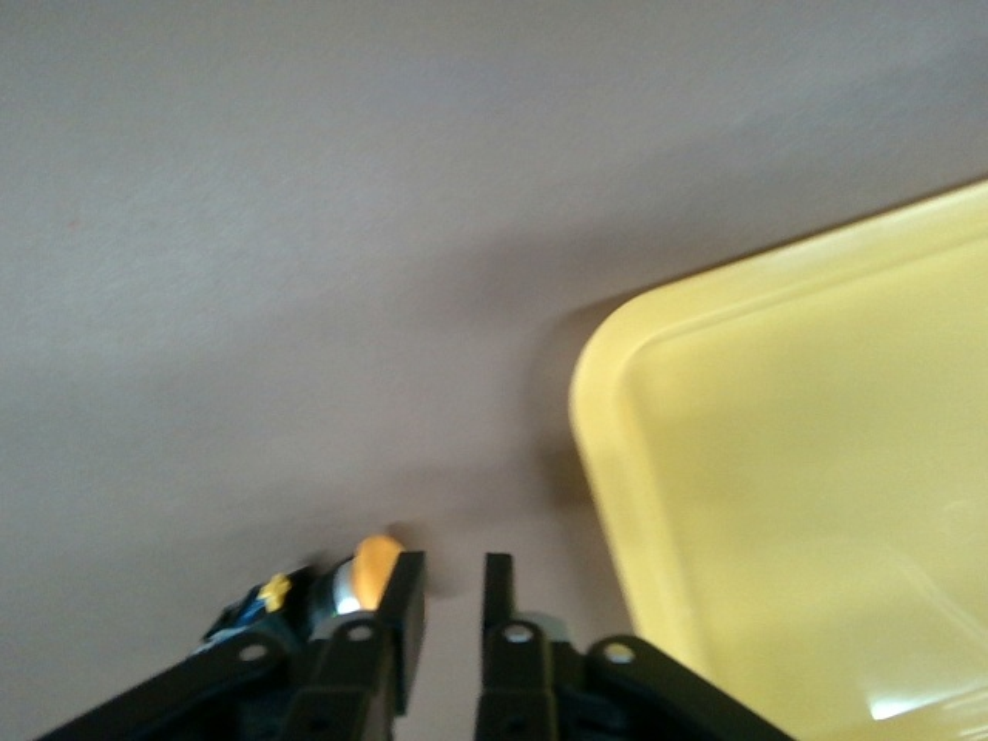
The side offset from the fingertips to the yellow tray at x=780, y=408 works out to 11.8 centimeters to the right.
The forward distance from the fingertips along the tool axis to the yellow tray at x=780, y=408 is 6.5 centimeters.
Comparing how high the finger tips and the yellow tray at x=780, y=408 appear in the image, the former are lower.
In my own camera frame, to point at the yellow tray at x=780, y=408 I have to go up.
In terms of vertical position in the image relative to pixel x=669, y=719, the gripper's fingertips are further up.
